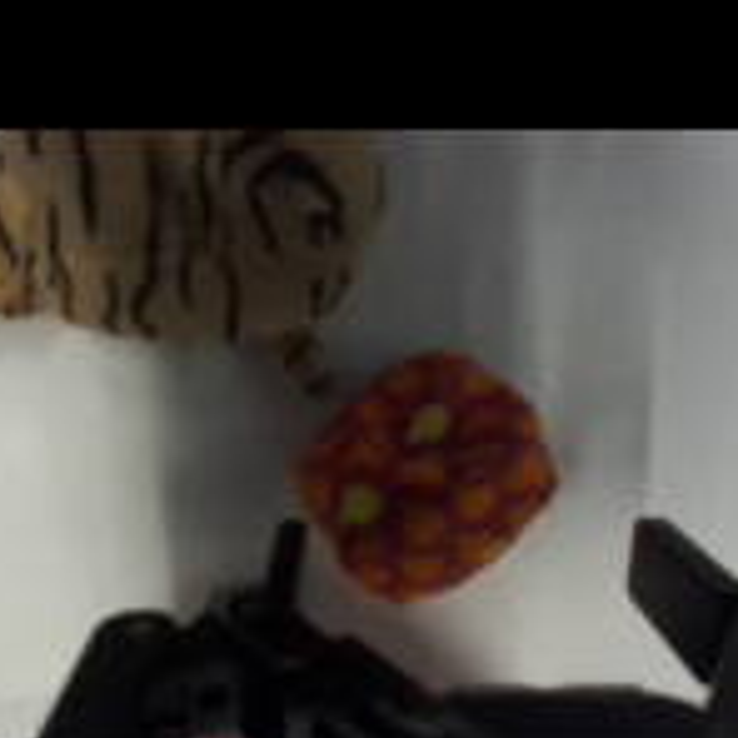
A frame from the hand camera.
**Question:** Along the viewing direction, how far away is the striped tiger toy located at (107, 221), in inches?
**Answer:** 4.9

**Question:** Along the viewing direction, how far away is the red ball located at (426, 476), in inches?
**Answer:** 5.9

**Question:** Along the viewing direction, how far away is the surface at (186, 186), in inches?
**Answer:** 5.1

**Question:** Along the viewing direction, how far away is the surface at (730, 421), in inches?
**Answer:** 8.0

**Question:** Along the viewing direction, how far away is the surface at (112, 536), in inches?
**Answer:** 7.2

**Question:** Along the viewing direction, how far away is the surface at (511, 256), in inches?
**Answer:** 7.6

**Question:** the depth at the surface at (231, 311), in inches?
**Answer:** 5.8

